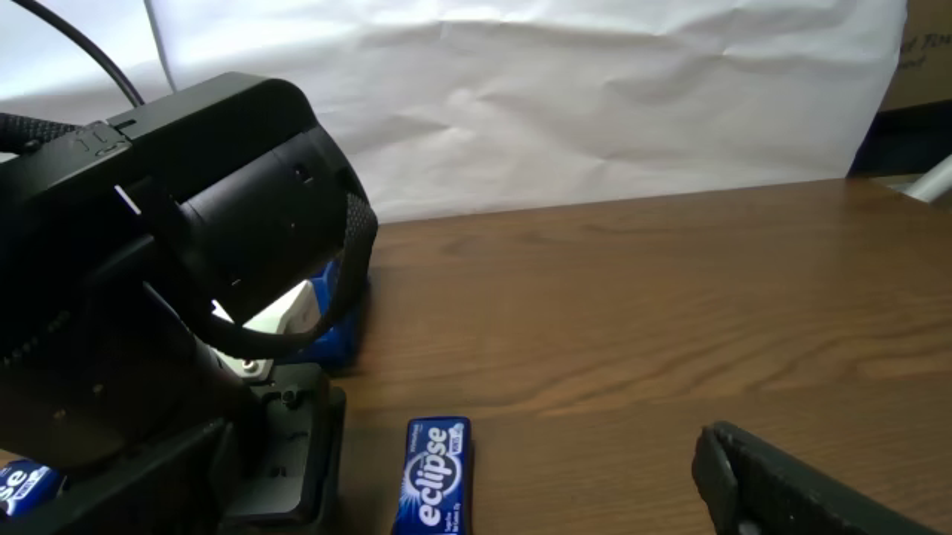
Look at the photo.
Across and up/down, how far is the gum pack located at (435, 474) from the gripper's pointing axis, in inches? You'd move 0.9 inches to the left and 5.8 inches down.
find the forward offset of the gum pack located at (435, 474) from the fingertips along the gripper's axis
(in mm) 106 millimetres along the approach axis.
